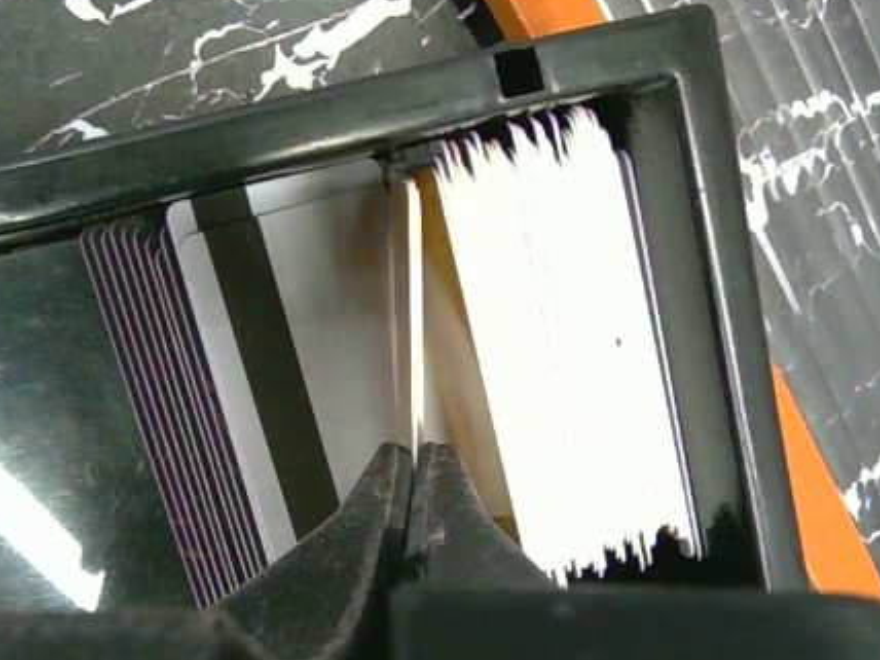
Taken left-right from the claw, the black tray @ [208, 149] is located 2.8 cm to the left.
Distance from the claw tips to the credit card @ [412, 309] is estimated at 3.6 cm.
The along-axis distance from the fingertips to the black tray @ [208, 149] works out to 2.3 cm.
